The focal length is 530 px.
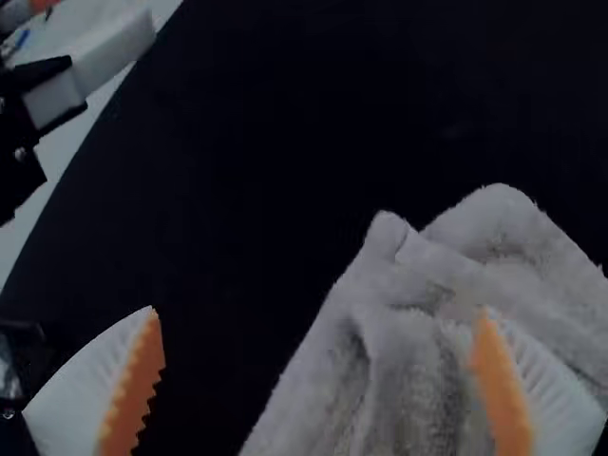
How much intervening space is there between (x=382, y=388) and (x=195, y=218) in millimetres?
189

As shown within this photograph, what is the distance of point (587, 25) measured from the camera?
198 millimetres

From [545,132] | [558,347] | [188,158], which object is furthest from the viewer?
[188,158]

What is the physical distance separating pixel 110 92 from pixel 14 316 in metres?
0.23

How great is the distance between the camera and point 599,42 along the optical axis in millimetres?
192

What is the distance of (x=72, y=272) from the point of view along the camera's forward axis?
0.36 meters

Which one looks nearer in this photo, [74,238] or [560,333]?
[560,333]

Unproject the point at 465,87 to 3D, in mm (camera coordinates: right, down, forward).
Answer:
(71, -71, 225)

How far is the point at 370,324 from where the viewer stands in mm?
145

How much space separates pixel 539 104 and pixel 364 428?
0.508ft

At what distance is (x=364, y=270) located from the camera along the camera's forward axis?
169 mm

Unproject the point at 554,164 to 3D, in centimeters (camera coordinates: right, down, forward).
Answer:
(9.8, -3.0, 18.9)

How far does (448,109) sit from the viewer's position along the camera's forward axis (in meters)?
0.23

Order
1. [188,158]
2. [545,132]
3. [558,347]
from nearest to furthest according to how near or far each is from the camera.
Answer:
[558,347] → [545,132] → [188,158]

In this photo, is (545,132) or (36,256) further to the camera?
(36,256)

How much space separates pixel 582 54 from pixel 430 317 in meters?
0.15

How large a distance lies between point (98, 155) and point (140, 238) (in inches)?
4.93

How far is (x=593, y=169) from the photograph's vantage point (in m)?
0.18

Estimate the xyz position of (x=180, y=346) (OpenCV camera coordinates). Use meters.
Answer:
(-0.069, 0.057, 0.268)

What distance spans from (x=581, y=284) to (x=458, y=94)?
11.6 cm

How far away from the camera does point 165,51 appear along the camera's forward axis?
0.40 metres

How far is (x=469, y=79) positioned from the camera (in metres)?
0.23

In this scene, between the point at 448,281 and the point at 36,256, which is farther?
the point at 36,256
